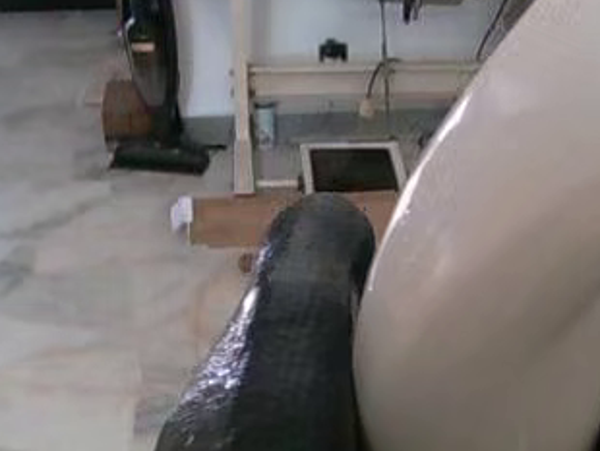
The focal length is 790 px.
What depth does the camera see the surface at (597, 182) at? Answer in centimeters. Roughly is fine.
about 7 centimeters

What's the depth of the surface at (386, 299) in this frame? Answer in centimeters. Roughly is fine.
about 6 centimeters

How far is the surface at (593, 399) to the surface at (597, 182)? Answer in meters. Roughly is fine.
about 0.02 meters

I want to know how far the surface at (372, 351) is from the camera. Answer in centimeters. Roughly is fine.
about 6 centimeters

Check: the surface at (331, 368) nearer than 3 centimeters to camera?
nope

